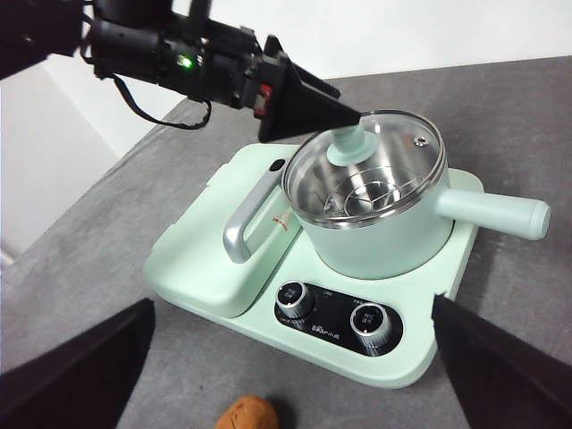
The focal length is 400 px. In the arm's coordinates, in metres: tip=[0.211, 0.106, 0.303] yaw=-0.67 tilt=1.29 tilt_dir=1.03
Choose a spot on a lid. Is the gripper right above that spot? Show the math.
Lid: at (331, 196)
Spot straight below the gripper: below the image
Gap right in the image ≈ -0.021 m
Gap up in the image ≈ 0.241 m
Image right, in the arm's axes = (cos(yaw), sin(yaw)) = (cos(-0.67), sin(-0.67)) = (0.784, -0.621)
Image up, in the arm's axes = (-sin(yaw), cos(yaw)) = (0.621, 0.784)
Move = gap right · image right + gap up · image up = -0.021 · (0.784, -0.621) + 0.241 · (0.621, 0.784) = (0.133, 0.202) m
Target = tip + move = (0.211, 0.106) + (0.133, 0.202) = (0.344, 0.308) m
Length of the move = √(0.133² + 0.202²) = 0.242 m
Lined up (within 0.02 m)? 0.242 ≥ 0.02, so no
